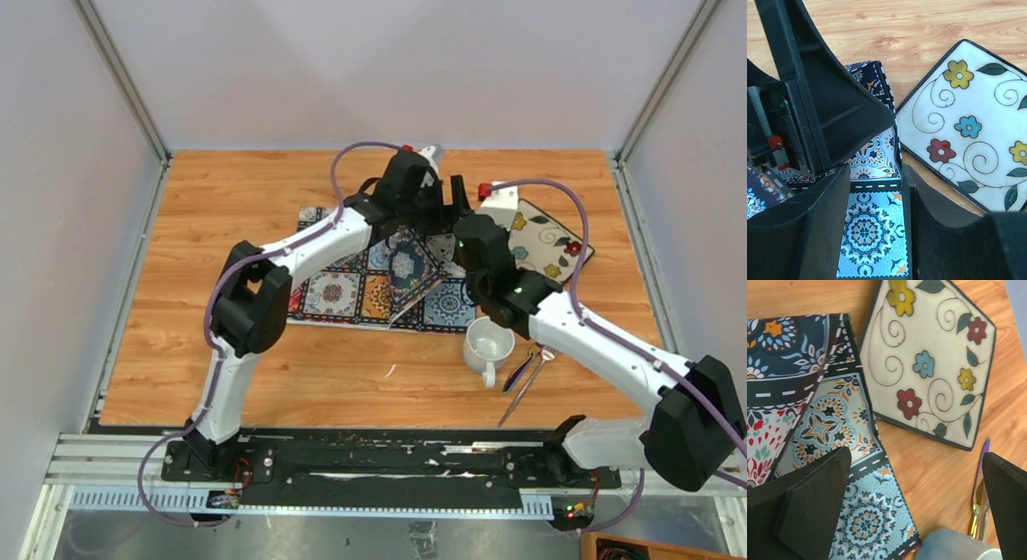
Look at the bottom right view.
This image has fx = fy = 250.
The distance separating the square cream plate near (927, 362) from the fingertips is 7.9 inches.
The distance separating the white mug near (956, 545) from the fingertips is 7.8 inches.
